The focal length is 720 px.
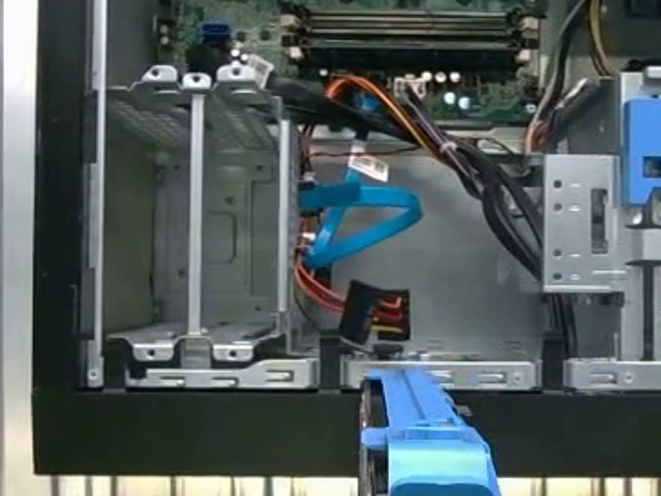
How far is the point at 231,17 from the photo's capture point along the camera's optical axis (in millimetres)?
470

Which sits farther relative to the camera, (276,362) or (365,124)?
(365,124)

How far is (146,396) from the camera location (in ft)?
0.996

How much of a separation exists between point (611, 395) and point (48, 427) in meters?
0.237

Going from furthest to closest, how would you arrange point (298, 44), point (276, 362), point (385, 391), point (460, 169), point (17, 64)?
point (17, 64) > point (298, 44) > point (460, 169) > point (276, 362) > point (385, 391)

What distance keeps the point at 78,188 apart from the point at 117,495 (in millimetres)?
256

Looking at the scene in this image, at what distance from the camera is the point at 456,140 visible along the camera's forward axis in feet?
1.340

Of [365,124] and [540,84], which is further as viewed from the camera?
[540,84]

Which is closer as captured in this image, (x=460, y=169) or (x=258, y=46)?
(x=460, y=169)

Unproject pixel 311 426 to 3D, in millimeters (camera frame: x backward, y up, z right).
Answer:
(-300, -75, -8)

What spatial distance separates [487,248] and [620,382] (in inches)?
7.27

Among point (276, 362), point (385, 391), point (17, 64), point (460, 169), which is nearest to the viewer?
point (385, 391)

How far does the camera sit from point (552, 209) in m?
0.309

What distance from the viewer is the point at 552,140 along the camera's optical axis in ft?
1.284

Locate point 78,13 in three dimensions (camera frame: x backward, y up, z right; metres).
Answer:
(-0.313, 0.098, -0.105)

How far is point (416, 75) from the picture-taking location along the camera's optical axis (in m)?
0.458

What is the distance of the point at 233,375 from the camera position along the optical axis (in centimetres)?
30.7

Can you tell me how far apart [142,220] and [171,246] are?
0.035 meters

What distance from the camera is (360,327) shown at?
28.9 centimetres

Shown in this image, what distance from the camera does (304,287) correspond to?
38.0cm

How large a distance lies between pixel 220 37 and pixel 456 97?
154 millimetres

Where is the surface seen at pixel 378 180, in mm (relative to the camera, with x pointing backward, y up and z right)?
(-418, 39, 28)

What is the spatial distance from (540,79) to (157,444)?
0.324 metres
